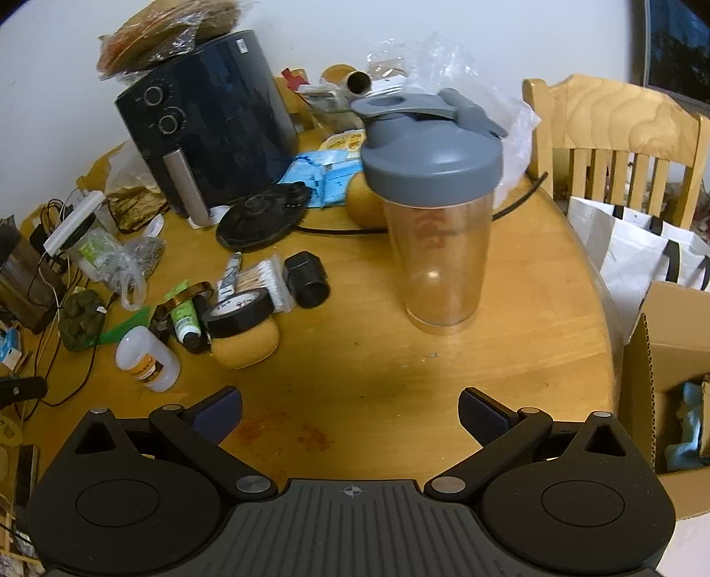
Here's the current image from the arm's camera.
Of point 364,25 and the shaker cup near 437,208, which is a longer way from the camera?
point 364,25
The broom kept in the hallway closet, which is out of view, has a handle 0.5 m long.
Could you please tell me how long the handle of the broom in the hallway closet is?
The broom's handle is 0.5 m long.
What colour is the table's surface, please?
Light yellowish brown
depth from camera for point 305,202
about 45.1 centimeters
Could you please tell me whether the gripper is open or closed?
It is open.
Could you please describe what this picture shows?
A gripper reaches over a cluttered wooden table holding household items, with a wooden chair and an open cardboard box to the right.
